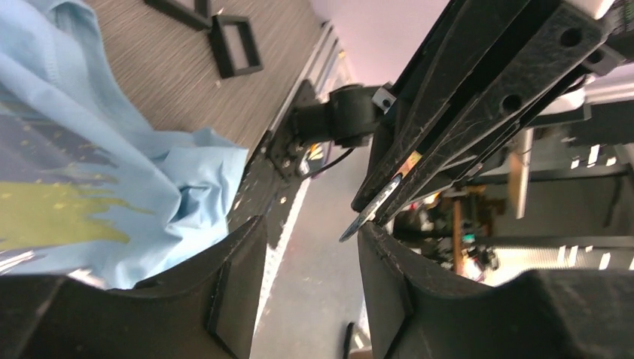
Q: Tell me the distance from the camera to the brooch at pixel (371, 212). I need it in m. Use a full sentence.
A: Seen from the camera, the brooch at pixel (371, 212) lies at a depth of 0.142 meters.
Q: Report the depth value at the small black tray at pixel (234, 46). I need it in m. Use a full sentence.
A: From where the picture was taken, the small black tray at pixel (234, 46) is about 0.417 meters away.
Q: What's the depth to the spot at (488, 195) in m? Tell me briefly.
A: The depth of the spot at (488, 195) is 4.356 meters.
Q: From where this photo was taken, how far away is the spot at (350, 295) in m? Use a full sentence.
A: From where the picture was taken, the spot at (350, 295) is about 0.676 meters away.
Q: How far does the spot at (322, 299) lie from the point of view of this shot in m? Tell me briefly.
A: The depth of the spot at (322, 299) is 0.566 meters.
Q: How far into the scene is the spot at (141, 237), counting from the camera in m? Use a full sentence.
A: In camera coordinates, the spot at (141, 237) has a depth of 0.236 meters.
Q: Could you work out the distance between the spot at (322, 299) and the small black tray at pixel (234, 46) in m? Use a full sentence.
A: The direct distance between the spot at (322, 299) and the small black tray at pixel (234, 46) works out to 0.425 meters.
